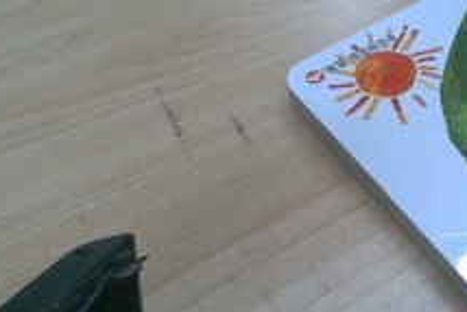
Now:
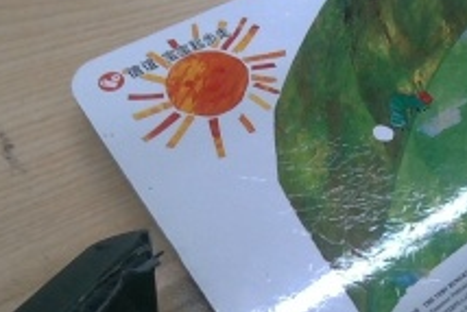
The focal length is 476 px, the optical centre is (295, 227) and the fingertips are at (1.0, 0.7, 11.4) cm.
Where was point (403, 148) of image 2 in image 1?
out of view
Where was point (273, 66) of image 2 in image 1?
[434, 58]
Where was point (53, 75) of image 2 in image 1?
[263, 77]
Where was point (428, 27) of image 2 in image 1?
out of view
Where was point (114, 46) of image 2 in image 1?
[312, 53]
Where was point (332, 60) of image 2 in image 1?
out of view
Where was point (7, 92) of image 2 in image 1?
[233, 91]
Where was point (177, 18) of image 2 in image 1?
[354, 29]
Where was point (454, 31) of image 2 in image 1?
out of view
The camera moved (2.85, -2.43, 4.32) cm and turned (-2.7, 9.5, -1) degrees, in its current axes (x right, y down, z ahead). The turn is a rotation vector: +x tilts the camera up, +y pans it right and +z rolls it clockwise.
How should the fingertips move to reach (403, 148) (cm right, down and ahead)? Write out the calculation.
Same point in image 1: out of view, so can't triangulate
Estimated depth ~ 12.1 cm
Right of the camera = (x - centre x) * depth / focal length = (403 - 295) * 12.1 / 476 = 2.7 cm
Down from the camera = (y - centre y) * depth / focal length = (148 - 227) * 12.1 / 476 = -2.0 cm
From the fingertips = (right, down, depth) - fingertips = (2.7, -2.0, 12.1) - (1.0, 0.7, 11.4) = (1.7, -2.7, 0.7) cm
Between the fingers? no
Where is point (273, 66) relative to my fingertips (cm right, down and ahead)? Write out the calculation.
Same point in image 1: (434, 58)
Lens distortion: small
Without the rotation = (434, 58) rotated by (2.7, -9.5, 1) degrees = (356, 40)
Disparity in x = 356 - 273 = 83 px
Pixels from centre = 356 - 295 = 61 px
Depth = (focal length * move right - pixels from centre * move ahead) / disparity = (476 * 2.85 - 61 * 4.32) / 83 = (1356.6 - 263.52) / 83 = 1093.08 / 83 = 13.2 cm
Right of the camera = (x - centre x) * depth / focal length = (273 - 295) * 13.2 / 476 = -0.6 cm
Down from the camera = (y - centre y) * depth / focal length = (66 - 227) * 13.2 / 476 = -4.5 cm
From the fingertips = (right, down, depth) - fingertips = (-0.6, -4.5, 13.2) - (1.0, 0.7, 11.4) = (-1.6, -5.2, 1.8) cm
Between the fingers? no
